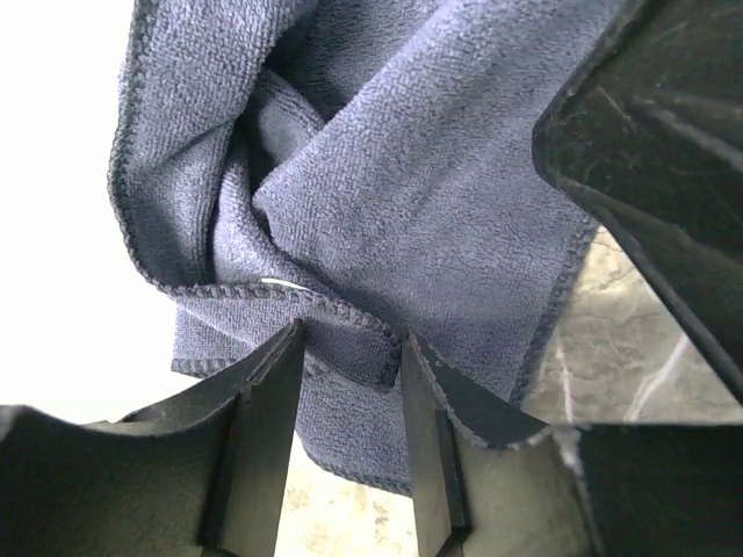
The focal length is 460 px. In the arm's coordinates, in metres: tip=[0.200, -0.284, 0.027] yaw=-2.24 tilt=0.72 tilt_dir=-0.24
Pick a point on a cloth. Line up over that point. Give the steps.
Cloth: at (320, 159)
Going straight down, the gripper lands at: (351, 335)
Error right in the image ≈ -0.005 m
Error up in the image ≈ 0.056 m
Image right, in the arm's axes = (cos(yaw), sin(yaw)) = (cos(-2.24), sin(-2.24)) = (-0.620, -0.784)
Image up, in the arm's axes = (-sin(yaw), cos(yaw)) = (0.784, -0.620)
Move = error right × image right + error up × image up = -0.005 × (-0.620, -0.784) + 0.056 × (0.784, -0.620) = (0.047, -0.031) m
New position = tip + move = (0.200, -0.284) + (0.047, -0.031) = (0.247, -0.315) m
Length of the move = √(0.047² + (-0.031)²) = 0.056 m
Lined up to begin with (within 0.02 m)? 0.056 ≥ 0.02, so no
